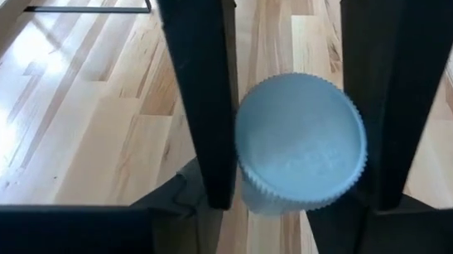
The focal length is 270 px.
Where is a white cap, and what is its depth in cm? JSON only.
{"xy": [300, 131], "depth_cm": 6.0}
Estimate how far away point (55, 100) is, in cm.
30.6
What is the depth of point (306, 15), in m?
0.373
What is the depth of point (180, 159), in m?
0.261
